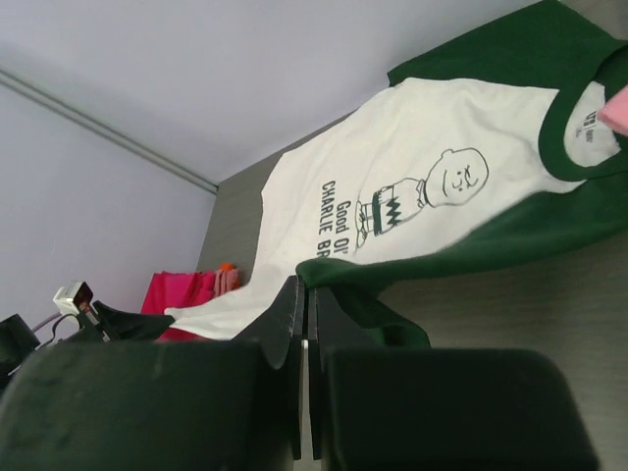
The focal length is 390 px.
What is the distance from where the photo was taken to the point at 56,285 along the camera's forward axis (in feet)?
2.59

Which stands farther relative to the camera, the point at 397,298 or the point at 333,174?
the point at 333,174

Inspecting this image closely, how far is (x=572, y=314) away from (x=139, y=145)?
95.3 centimetres

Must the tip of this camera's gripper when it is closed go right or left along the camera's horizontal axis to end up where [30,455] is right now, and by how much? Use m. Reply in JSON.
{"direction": "left", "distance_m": 0.019}

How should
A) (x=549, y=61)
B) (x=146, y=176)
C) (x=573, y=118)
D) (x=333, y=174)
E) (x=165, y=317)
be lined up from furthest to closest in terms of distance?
(x=146, y=176) > (x=333, y=174) > (x=165, y=317) > (x=549, y=61) > (x=573, y=118)

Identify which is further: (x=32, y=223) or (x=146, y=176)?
(x=146, y=176)

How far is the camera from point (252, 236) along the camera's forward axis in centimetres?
82.0

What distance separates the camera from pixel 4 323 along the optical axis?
18.99 inches

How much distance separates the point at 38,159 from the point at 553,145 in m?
0.94

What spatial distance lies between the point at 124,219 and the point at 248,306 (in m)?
0.48

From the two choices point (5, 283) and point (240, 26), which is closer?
point (240, 26)

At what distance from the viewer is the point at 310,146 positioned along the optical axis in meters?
0.78

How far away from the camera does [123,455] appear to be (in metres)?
0.03

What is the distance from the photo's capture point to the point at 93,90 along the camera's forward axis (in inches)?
31.49

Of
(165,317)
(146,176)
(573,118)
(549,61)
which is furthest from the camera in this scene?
(146,176)

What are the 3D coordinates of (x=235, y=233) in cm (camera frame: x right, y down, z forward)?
(-18.1, -0.4, 87.7)

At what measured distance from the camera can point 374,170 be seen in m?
0.62

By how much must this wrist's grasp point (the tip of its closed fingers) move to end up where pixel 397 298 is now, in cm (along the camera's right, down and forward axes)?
(10.9, 6.4, 34.8)

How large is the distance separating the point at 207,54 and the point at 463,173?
486 mm

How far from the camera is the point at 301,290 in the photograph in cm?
11.9

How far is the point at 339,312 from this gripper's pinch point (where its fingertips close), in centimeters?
5.0

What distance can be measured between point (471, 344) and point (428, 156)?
0.27 m

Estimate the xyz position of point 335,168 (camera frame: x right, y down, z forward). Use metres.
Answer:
(0.036, -0.121, 0.700)

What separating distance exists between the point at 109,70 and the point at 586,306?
85.0cm

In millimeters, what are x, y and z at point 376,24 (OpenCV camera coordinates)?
(92, -320, 579)

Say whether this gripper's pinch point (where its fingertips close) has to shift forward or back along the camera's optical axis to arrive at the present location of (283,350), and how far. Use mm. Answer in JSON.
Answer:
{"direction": "back", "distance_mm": 76}

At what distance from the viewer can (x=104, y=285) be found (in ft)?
2.80
